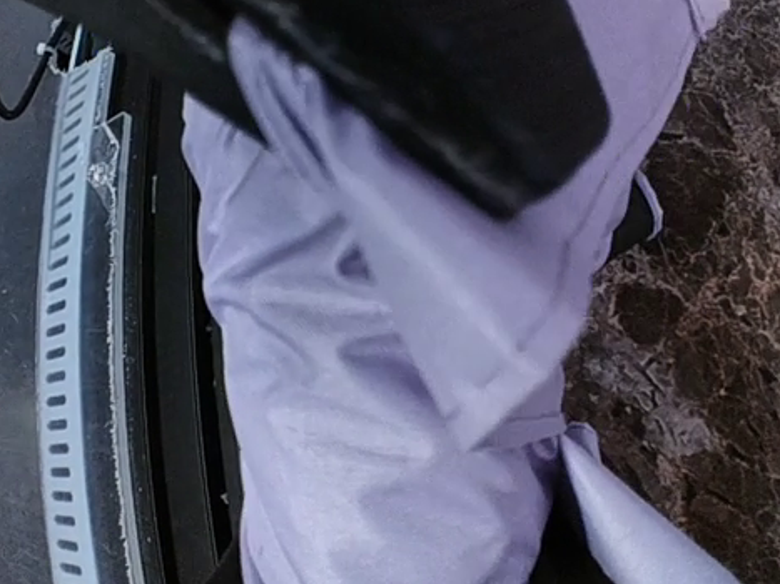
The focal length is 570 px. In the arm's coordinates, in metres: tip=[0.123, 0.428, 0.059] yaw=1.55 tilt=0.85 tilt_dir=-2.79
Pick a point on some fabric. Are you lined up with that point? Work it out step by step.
Fabric: at (324, 234)
Going straight down, the gripper lands at: (405, 501)
Offset right in the picture ~ 0.012 m (as if seen from straight overhead; perspective puts the point's pixel left of the landing spot)
Offset up in the picture ~ 0.035 m
Picture right, in the arm's axes = (cos(yaw), sin(yaw)) = (cos(1.55), sin(1.55)) = (0.021, 1.000)
Picture up, in the arm's axes = (-sin(yaw), cos(yaw)) = (-1.000, 0.021)
Move = offset right * picture right + offset up * picture up = 0.012 * (0.021, 1.000) + 0.035 * (-1.000, 0.021) = (-0.035, 0.013) m
Target = tip + move = (0.123, 0.428) + (-0.035, 0.013) = (0.088, 0.441) m
Distance to move = sqrt((-0.035)**2 + 0.013**2) = 0.037 m
Lined up (within 0.02 m)? 0.037 >= 0.02, so no
